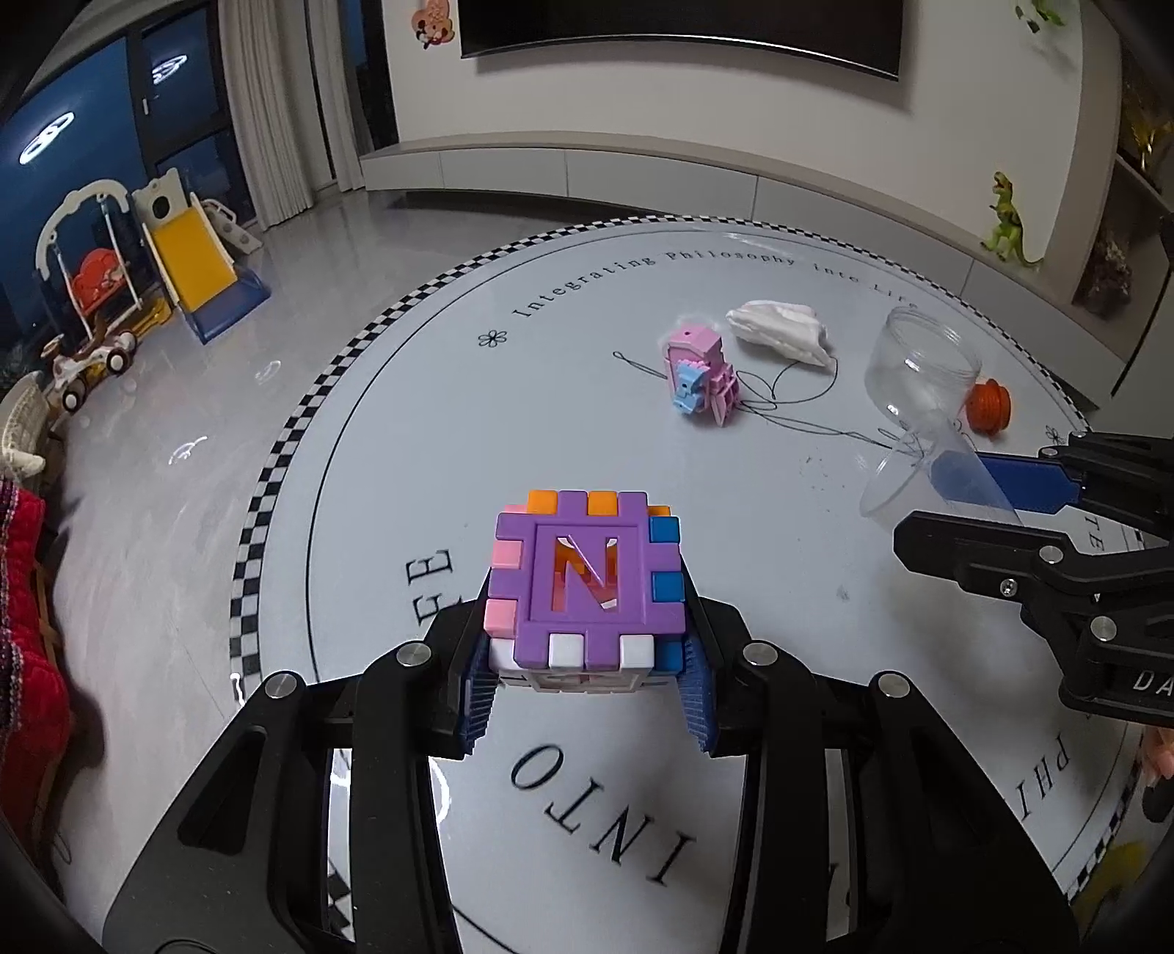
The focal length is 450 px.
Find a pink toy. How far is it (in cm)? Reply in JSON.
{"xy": [703, 379], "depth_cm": 24.0}
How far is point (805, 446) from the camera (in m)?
0.255
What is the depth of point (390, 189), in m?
1.760
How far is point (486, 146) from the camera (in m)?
1.365
